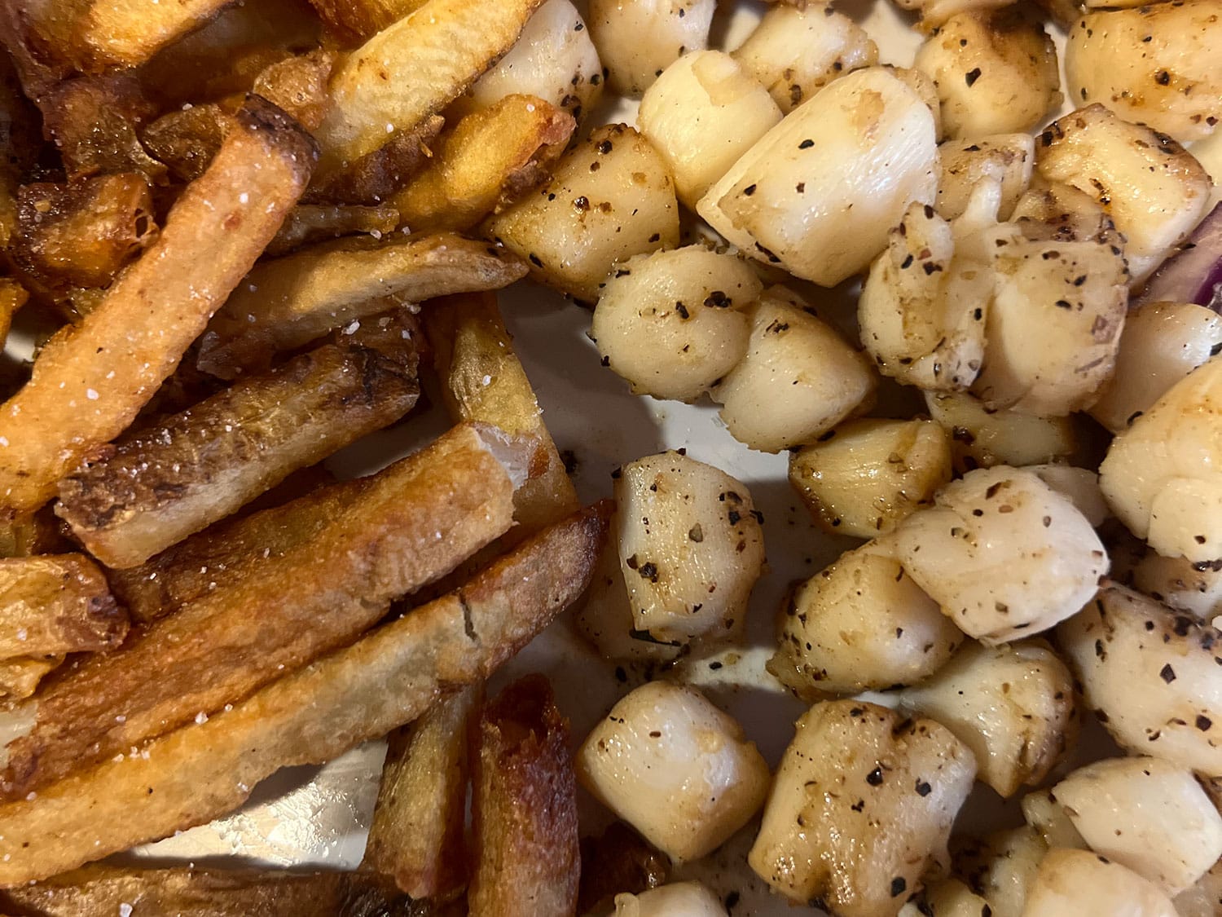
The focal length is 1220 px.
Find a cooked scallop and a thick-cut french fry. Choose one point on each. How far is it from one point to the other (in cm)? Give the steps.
Cooked scallop: at (831, 178), depth ~ 16.9 cm
Thick-cut french fry: at (239, 444), depth ~ 16.1 cm
Gap across the image ~ 8.8 cm
Depth gap = 16.9 - 16.1 = 0.8 cm
Total distance = sqrt(gap across the image**2 + depth gap**2) = sqrt(8.8**2 + 0.8**2) = 8.8 cm
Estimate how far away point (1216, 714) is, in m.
0.162
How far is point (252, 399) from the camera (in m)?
0.164
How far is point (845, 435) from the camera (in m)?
0.184
